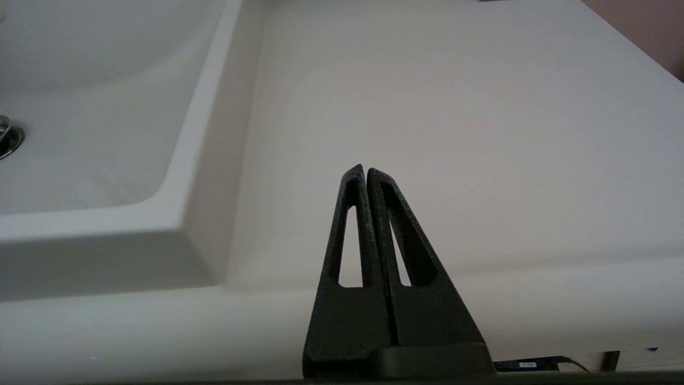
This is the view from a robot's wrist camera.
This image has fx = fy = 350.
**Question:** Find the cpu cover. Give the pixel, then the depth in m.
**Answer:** I can't see the cpu cover here.

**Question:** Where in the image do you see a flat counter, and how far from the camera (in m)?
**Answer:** x=454, y=107, 0.271 meters

